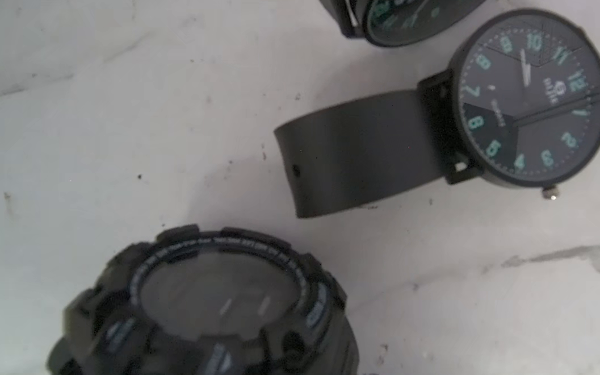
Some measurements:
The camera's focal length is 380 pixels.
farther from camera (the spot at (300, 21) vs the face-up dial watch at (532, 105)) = spot at (300, 21)
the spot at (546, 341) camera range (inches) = 3.9
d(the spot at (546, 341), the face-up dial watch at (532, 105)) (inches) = 2.4
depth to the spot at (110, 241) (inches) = 5.0
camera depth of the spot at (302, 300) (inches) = 3.4
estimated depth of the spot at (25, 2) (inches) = 5.1
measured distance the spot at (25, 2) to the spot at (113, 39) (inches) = 1.3
